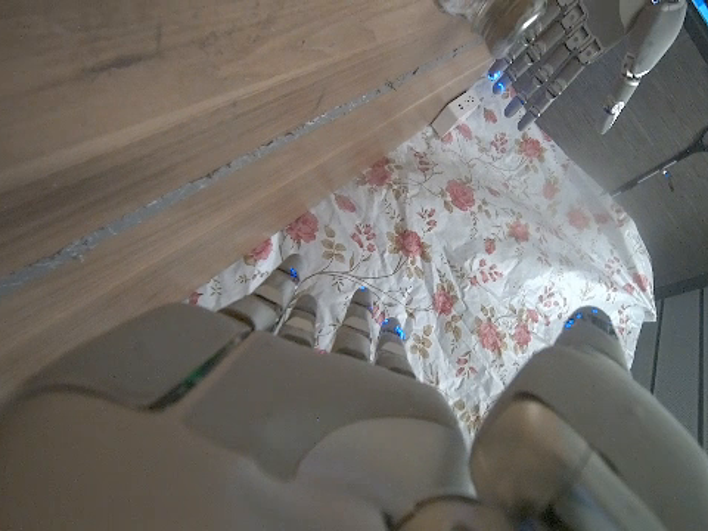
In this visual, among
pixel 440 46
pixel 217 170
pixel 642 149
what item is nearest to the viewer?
pixel 217 170

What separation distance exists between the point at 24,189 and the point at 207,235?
19.8 centimetres

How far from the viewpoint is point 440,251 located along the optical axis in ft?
2.205

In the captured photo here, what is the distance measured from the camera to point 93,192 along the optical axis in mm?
212

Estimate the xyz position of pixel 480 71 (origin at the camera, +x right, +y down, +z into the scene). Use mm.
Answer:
(304, -427, 762)

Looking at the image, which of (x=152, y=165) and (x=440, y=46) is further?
(x=440, y=46)

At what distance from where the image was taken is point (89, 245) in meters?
0.248

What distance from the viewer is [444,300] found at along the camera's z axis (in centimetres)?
64.1

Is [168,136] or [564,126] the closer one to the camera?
[168,136]

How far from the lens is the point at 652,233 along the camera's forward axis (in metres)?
1.586

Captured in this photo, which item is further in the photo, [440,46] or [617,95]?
[440,46]

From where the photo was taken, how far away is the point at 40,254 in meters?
0.222

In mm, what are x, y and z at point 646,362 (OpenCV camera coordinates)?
(1629, 496, 1603)

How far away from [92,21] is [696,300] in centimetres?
246.2

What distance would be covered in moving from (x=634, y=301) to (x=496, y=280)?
539 millimetres

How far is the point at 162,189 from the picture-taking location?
0.255 meters

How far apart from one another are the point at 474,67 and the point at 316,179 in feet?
1.472

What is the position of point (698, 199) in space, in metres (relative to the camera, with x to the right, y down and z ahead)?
(1.676, -0.299, 1.392)

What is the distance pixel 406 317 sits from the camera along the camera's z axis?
60.8 centimetres

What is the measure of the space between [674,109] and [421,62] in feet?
5.588

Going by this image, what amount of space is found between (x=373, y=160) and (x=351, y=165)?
10.9 centimetres

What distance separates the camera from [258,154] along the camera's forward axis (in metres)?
0.314

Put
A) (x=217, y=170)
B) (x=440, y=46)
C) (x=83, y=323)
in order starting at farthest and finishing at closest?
(x=440, y=46), (x=83, y=323), (x=217, y=170)
